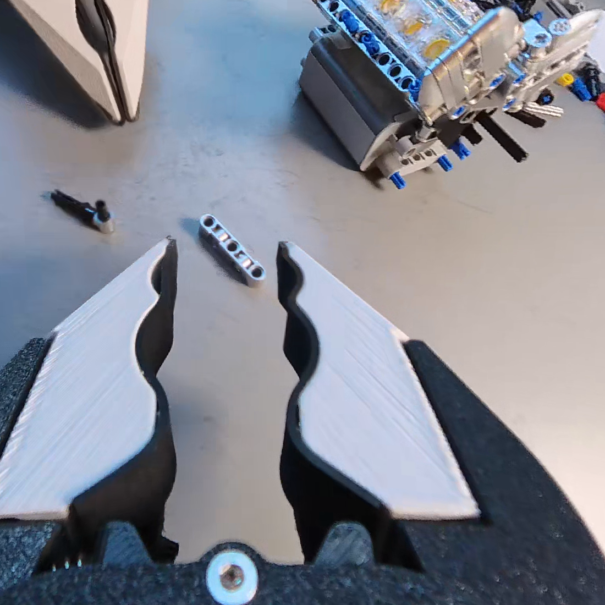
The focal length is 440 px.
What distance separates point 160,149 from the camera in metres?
0.21

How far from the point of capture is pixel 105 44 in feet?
0.75

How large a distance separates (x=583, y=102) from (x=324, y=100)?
18.4cm

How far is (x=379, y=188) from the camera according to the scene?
0.780 feet

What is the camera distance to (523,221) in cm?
25.4

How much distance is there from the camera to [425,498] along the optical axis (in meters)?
0.07

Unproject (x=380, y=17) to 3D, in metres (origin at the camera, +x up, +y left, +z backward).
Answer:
(0.124, -0.032, -0.198)

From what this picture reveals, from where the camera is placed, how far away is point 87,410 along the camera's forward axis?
0.07 m

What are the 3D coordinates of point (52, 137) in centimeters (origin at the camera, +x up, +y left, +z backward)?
(8.1, 12.2, -19.6)

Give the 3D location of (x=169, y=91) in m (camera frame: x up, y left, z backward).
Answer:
(0.115, 0.073, -0.227)

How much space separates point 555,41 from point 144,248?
18.3 centimetres

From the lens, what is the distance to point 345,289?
4.51 inches

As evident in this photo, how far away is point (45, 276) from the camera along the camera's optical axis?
16.8 cm

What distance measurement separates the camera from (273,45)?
0.26 metres

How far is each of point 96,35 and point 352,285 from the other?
199mm

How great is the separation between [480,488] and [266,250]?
0.487 ft
